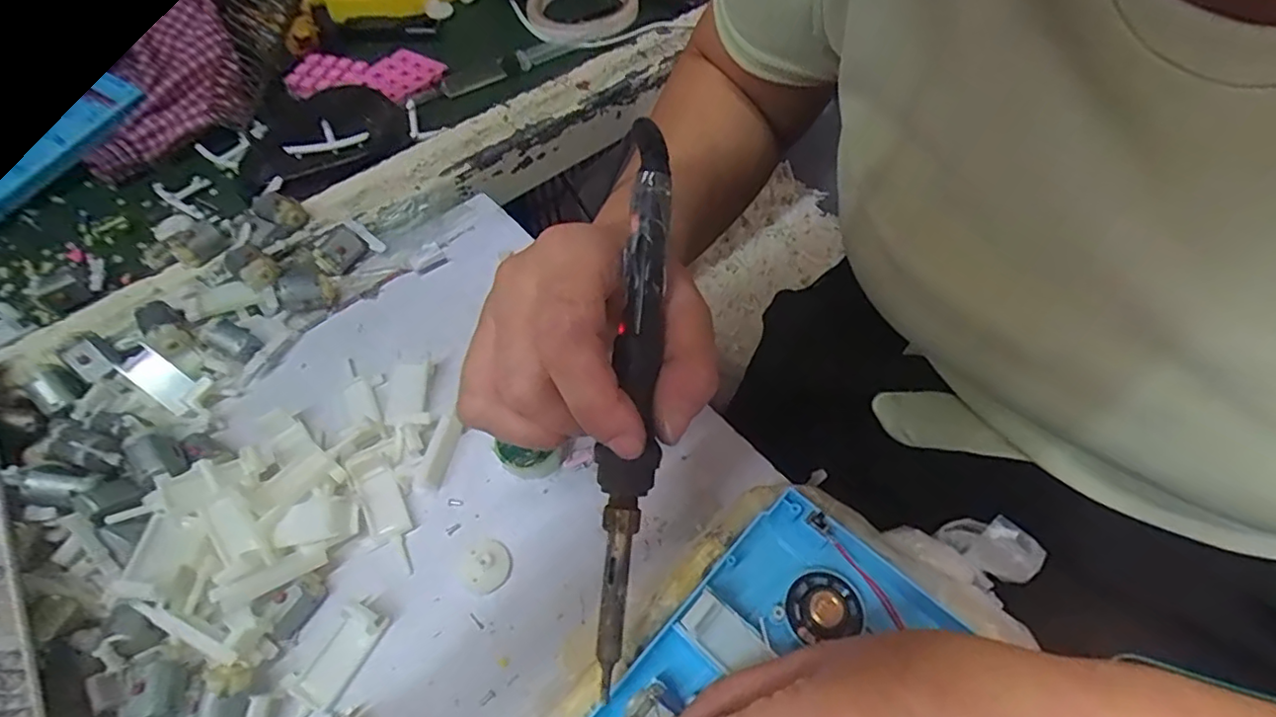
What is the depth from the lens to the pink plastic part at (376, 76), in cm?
47.9
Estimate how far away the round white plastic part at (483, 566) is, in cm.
27.6
